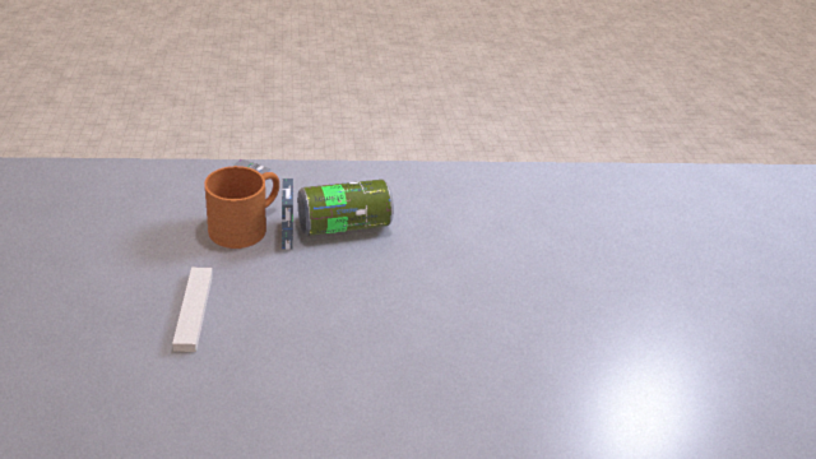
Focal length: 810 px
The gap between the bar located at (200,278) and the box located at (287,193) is 101 mm.
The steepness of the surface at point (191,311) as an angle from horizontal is 0°.
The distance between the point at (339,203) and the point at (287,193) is 71 mm.
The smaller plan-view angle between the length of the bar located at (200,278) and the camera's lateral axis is 87°.
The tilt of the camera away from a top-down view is 52°.
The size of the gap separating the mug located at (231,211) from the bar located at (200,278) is 57 mm.
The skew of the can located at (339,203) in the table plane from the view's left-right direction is 17°.
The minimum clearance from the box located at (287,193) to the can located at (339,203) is 7 mm.
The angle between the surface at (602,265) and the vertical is 90°.
